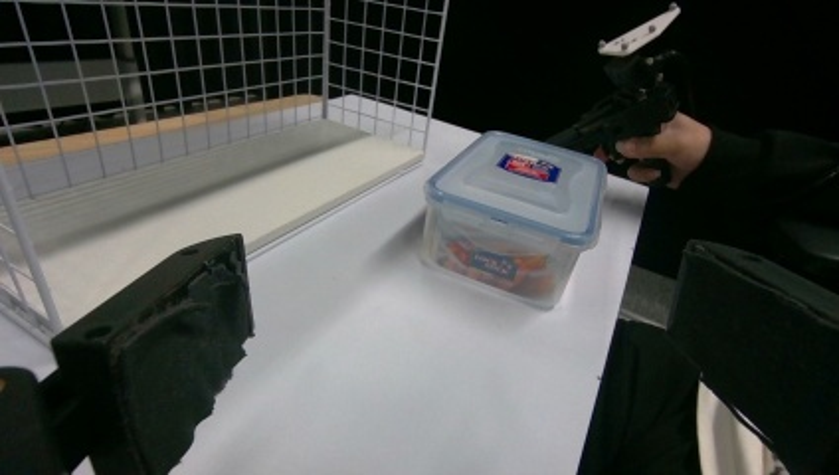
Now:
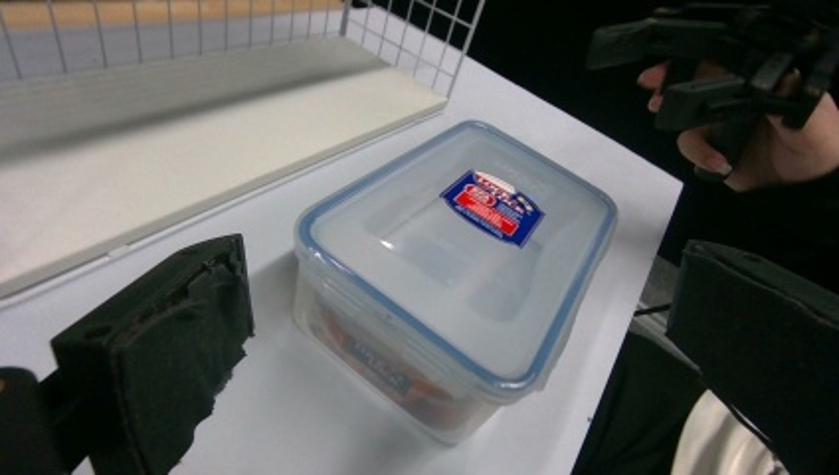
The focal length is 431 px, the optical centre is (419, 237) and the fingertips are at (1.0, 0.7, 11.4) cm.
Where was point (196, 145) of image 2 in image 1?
[220, 212]
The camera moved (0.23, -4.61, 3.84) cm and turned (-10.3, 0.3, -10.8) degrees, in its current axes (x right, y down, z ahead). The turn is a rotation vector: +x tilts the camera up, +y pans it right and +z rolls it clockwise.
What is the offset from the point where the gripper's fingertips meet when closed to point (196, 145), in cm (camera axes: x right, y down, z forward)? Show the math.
Same point in image 1: (220, 212)
Lens distortion: small
With the camera's turn undone = (220, 212) rotated by (10.3, -0.3, 10.8) degrees = (226, 94)
Parallax in y = 94 - 145 = -51 px
Pixels from centre = 94 - 237 = -143 px
Depth = (focal length · move down - pixels from centre · move ahead) / parallax = (431 · (-4.61) - (-143) · 3.84) / (-51) = (-1986.91 - (-549.12)) / (-51) = -1437.79 / (-51) = 28.2 cm
Right of the camera = (x - centre x) · depth / focal length = (196 - 419) · 28.2 / 431 = -14.6 cm
Down from the camera = (y - centre y) · depth / focal length = (145 - 237) · 28.2 / 431 = -6.0 cm
From the fingertips = (right, down, depth) - fingertips = (-14.6, -6.0, 28.2) - (1.0, 0.7, 11.4) = (-15.6, -6.7, 16.8) cm
Between the fingers? no
